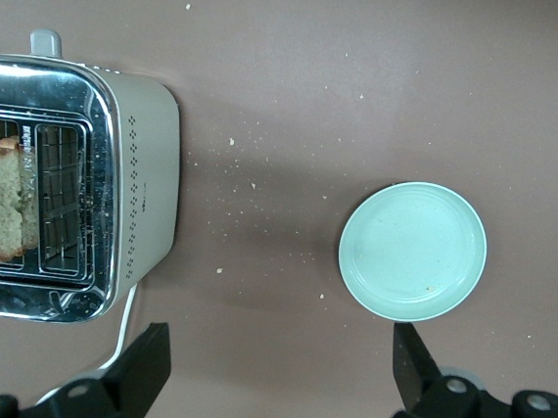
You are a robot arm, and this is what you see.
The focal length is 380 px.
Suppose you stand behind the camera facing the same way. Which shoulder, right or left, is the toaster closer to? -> left
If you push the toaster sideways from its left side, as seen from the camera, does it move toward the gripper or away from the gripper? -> toward the gripper
